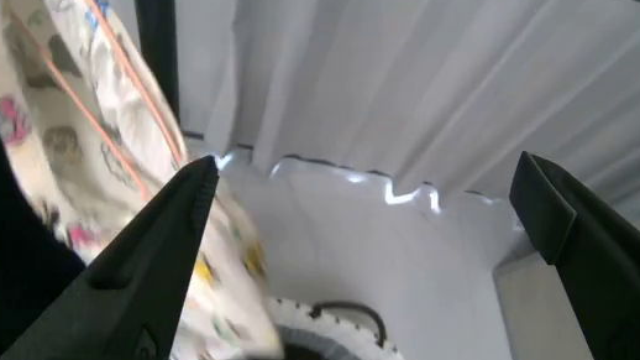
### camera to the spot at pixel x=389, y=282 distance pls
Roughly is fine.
Depth: 130cm.

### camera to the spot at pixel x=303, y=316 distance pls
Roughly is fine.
Depth: 76cm.

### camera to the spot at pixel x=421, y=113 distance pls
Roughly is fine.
Depth: 118cm.

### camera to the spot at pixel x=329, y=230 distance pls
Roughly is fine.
Depth: 134cm.

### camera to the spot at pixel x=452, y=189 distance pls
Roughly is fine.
Depth: 150cm.

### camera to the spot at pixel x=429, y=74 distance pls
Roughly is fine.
Depth: 106cm.

